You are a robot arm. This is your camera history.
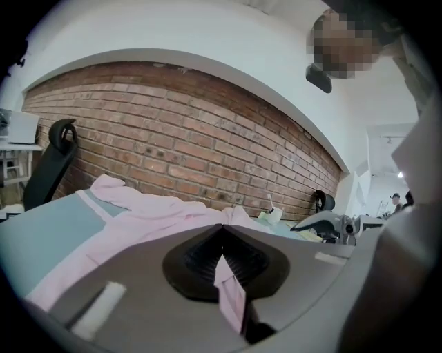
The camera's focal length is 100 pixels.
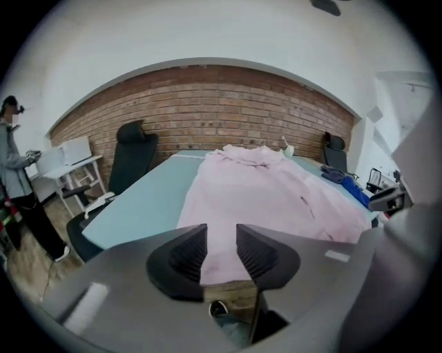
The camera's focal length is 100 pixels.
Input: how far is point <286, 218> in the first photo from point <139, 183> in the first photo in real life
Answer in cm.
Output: 95.9
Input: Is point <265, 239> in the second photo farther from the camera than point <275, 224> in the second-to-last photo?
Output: No.
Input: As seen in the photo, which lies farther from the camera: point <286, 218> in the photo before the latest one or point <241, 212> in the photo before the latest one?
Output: point <286, 218> in the photo before the latest one
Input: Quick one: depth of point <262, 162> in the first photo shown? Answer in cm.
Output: 56.7
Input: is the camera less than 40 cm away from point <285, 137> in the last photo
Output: No.
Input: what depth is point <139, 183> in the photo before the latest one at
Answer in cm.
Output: 42.4
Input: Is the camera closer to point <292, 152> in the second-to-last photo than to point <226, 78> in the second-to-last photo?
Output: No.
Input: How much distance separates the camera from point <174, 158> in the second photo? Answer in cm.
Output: 60.0
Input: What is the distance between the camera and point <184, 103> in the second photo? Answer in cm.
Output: 68.0
